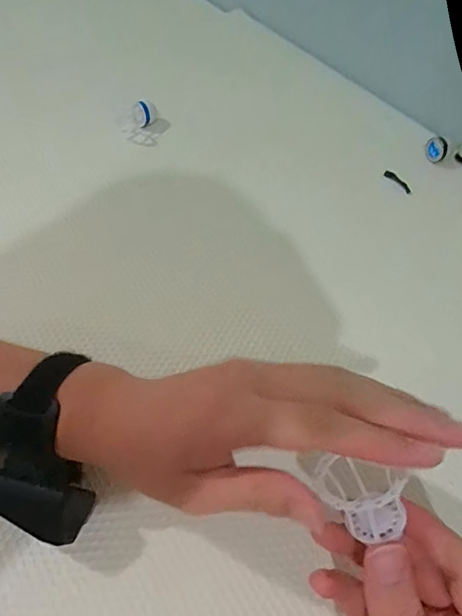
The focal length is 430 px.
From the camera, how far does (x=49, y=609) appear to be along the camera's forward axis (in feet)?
0.821

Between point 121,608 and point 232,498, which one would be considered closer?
point 232,498

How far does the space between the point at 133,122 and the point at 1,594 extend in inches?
18.33

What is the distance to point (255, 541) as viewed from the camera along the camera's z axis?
270mm

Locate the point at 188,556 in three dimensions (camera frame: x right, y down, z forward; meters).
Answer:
(-0.026, 0.154, 0.266)

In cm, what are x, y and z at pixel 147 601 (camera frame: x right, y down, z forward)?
(-4.9, 17.3, 25.4)

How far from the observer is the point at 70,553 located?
0.873ft

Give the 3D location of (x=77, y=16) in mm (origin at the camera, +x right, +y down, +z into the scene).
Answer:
(-321, -609, 896)

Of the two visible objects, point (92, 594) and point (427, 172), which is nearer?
point (92, 594)

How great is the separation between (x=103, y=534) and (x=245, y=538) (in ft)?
0.295

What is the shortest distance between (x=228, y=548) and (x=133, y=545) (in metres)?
0.060

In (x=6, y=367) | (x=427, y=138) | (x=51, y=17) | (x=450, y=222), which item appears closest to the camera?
(x=6, y=367)

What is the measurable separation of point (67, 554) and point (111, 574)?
0.031 m

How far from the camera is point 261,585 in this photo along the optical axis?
0.260 meters

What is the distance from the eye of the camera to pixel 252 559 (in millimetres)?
266

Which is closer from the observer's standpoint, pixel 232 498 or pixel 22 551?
pixel 232 498

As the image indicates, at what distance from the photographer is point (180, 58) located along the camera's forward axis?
909mm

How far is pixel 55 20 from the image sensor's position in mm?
837

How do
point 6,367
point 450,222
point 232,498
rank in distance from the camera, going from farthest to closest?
1. point 450,222
2. point 6,367
3. point 232,498

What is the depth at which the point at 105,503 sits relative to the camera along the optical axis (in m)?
0.281

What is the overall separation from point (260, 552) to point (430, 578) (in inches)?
3.91

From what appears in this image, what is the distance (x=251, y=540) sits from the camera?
0.888 ft

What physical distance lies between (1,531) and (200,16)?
81.2 centimetres
